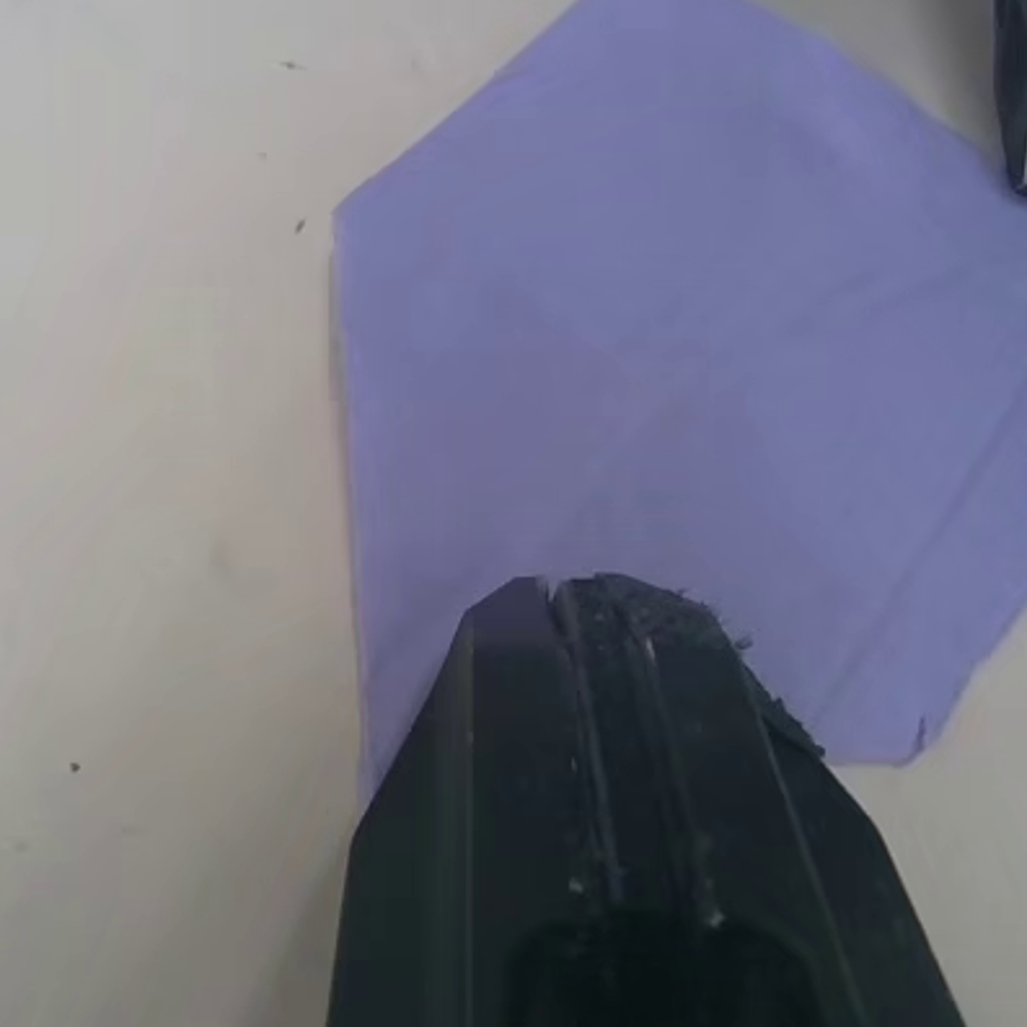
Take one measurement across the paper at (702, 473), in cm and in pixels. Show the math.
Actual size ≈ 9.0 cm
Opposite edges: (345, 207), (969, 673)
Apparent size = √((969 - 345)² + (673 - 207)²) = 779 px
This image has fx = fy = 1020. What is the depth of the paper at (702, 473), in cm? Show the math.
Distance from the camera = focal length · actual size / apparent size = 1020 · 9.0 / 779 = 11.8 cm
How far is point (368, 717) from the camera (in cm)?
9.7
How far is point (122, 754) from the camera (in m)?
0.098
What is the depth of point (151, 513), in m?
0.110
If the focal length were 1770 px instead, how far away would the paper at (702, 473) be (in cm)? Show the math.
Distance from the camera = focal length · actual size / apparent size = 1770 · 9.0 / 779 = 20.4 cm
